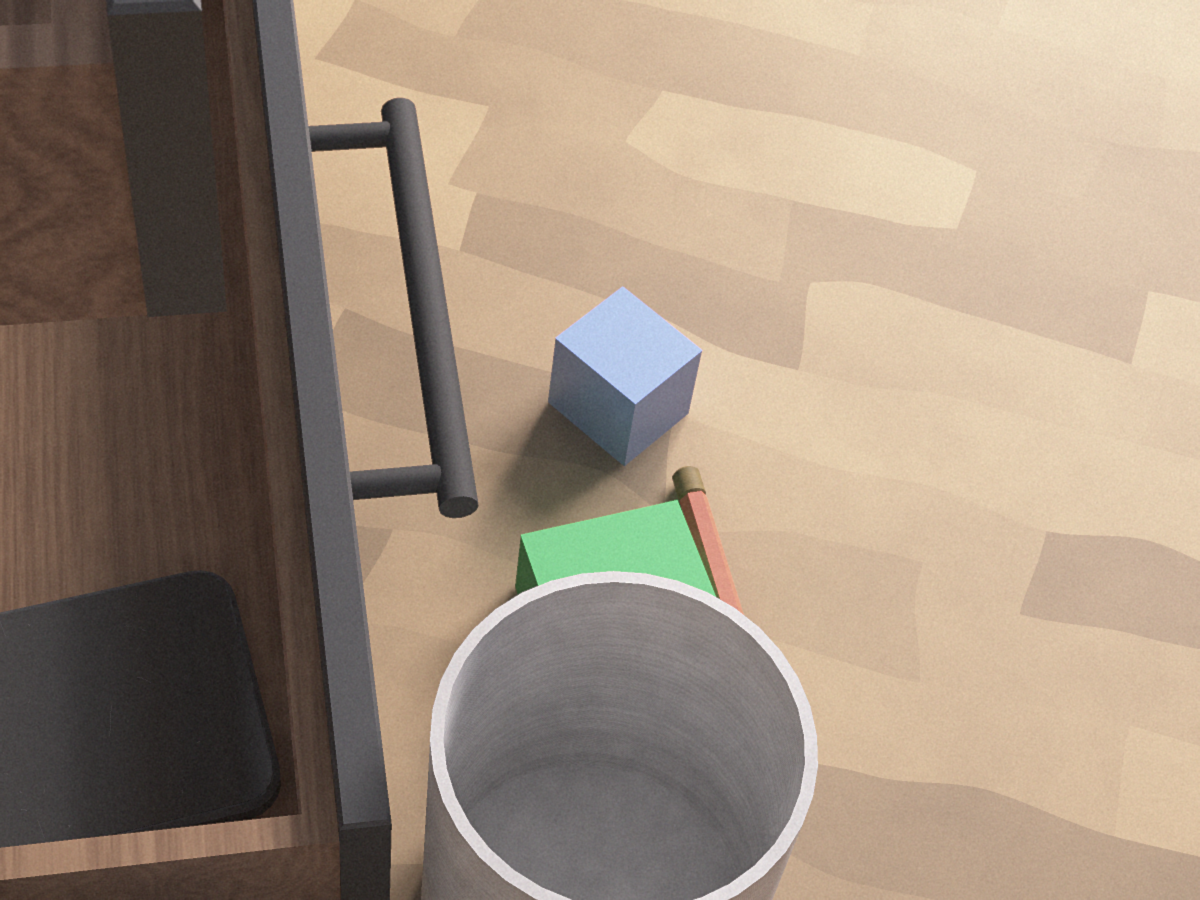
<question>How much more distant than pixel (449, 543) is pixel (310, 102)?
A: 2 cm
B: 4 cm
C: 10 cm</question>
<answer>C</answer>
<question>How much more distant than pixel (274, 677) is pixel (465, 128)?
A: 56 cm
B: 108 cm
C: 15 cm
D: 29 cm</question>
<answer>C</answer>
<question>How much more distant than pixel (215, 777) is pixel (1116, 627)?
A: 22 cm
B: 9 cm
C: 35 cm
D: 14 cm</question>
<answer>B</answer>
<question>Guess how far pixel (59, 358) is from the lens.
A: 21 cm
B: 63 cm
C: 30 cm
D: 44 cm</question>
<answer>B</answer>
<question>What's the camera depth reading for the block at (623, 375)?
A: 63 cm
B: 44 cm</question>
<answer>A</answer>
